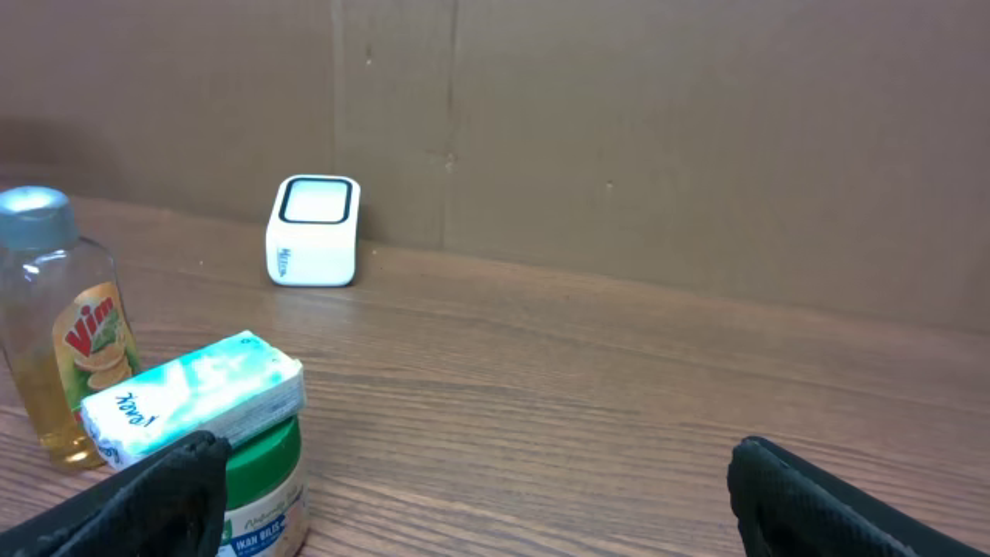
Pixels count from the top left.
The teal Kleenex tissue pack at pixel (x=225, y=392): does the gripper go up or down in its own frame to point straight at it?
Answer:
For pointing at the teal Kleenex tissue pack at pixel (x=225, y=392), the required vertical shift in the gripper's own frame is down.
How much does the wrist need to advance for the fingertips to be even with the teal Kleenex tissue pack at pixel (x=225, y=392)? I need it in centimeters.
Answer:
The teal Kleenex tissue pack at pixel (x=225, y=392) is 10.2 cm ahead.
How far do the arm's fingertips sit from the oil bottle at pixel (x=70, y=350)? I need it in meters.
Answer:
0.291 m, roughly.
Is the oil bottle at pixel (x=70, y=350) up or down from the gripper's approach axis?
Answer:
In the gripper's own frame, the vertical direction toward the oil bottle at pixel (x=70, y=350) is down.
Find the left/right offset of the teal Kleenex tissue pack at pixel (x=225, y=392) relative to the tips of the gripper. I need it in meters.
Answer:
Best guess: 0.115 m left.
